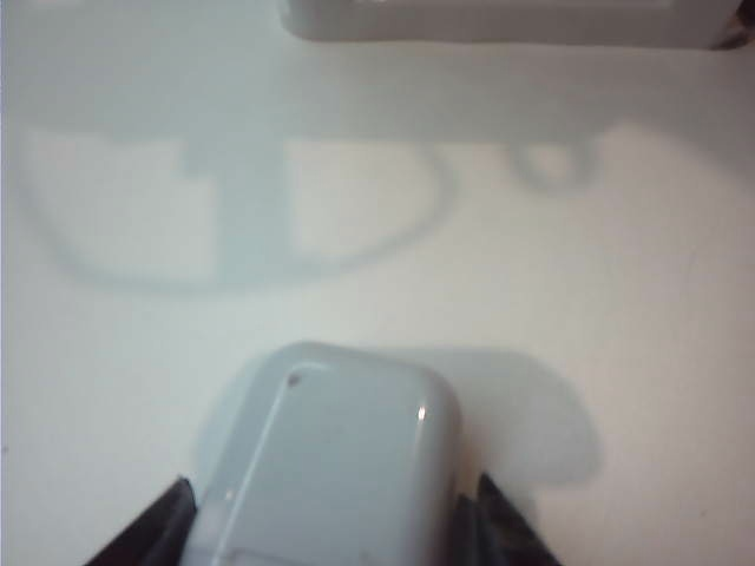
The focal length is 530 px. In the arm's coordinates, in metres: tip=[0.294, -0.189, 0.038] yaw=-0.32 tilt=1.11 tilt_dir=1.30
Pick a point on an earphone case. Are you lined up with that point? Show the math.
Earphone case: pixel (336, 455)
Where the gripper would land if lowered vertically: (335, 499)
Error right in the picture ≈ 0.000 m
Error up in the picture ≈ 0.005 m
Picture right, in the arm's axes = (cos(yaw), sin(yaw)) = (cos(-0.32), sin(-0.32)) = (0.949, -0.315)
Picture up, in the arm's axes = (-sin(yaw), cos(yaw)) = (0.315, 0.949)
Move = error right × picture right + error up × picture up = 0.000 × (0.949, -0.315) + 0.005 × (0.315, 0.949) = (0.002, 0.005) m
New position = tip + move = (0.294, -0.189) + (0.002, 0.005) = (0.296, -0.184) m
Distance to move = √(0.002² + 0.005²) = 0.005 m
Lined up (within 0.02 m)? 0.005 < 0.02, so yes
